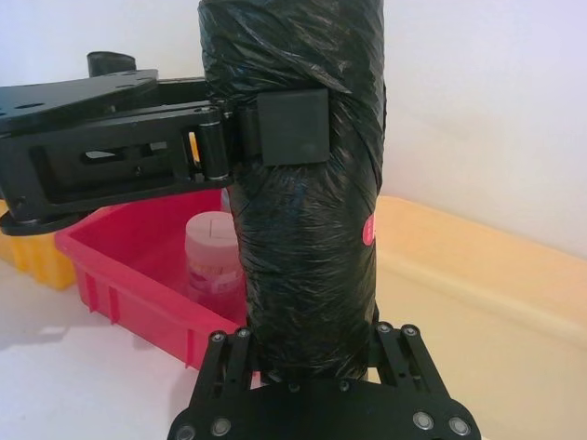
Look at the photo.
Compare the depth of point (x=562, y=313) and point (x=60, y=343). Which is farther? Answer: point (x=562, y=313)
Compare the depth of point (x=238, y=408) and point (x=85, y=343). Which is farther? Answer: point (x=85, y=343)
Compare the depth of point (x=304, y=40) and point (x=194, y=297). Which is farther? Answer: point (x=194, y=297)
Work out how far point (x=72, y=374) is from the camera's viewpoint. (in meters) No need to be exact. Number only. Answer: 0.26
